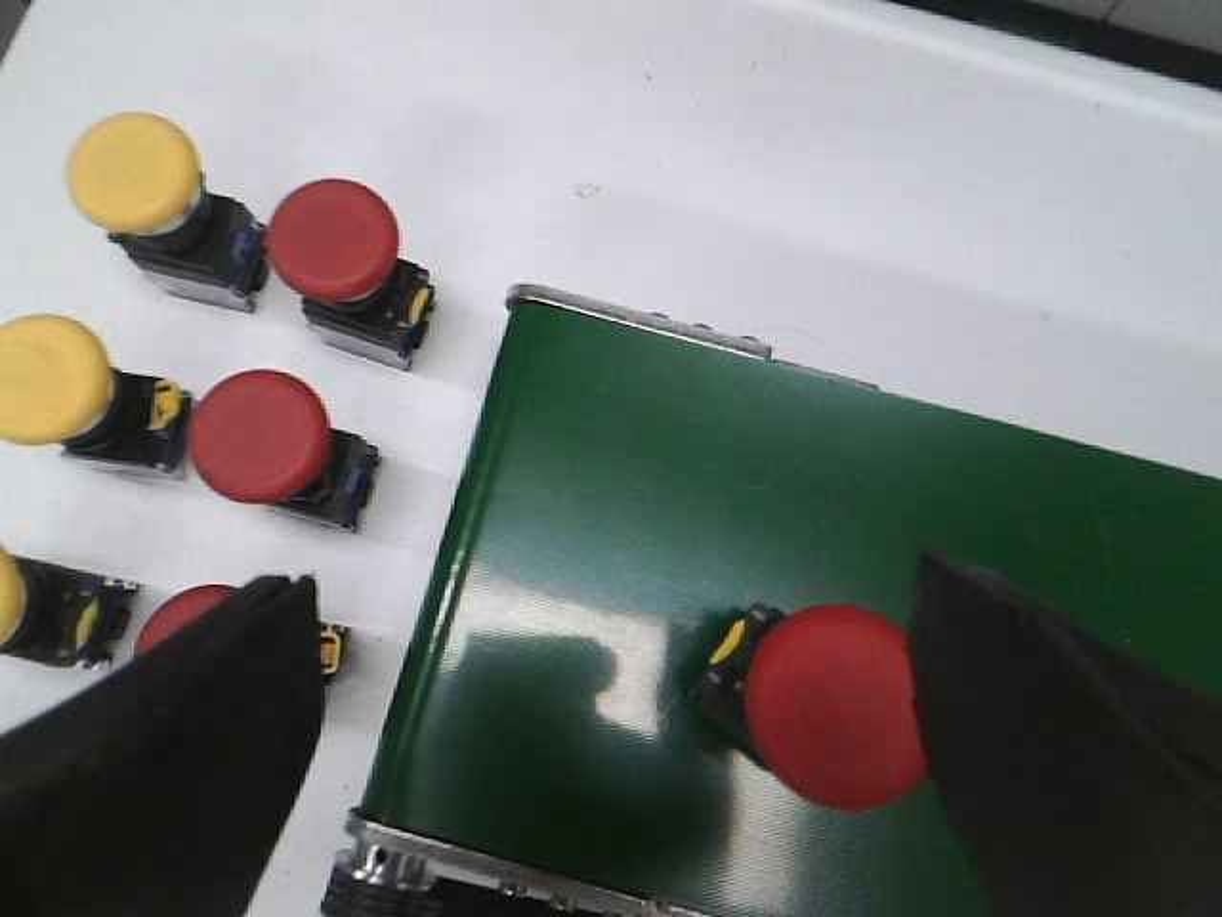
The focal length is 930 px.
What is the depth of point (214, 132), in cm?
35.9
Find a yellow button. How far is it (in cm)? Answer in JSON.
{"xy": [134, 167], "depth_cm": 27.3}
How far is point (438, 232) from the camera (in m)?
0.353
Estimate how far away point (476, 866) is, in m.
0.237
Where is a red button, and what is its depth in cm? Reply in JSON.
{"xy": [333, 234], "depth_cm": 27.1}
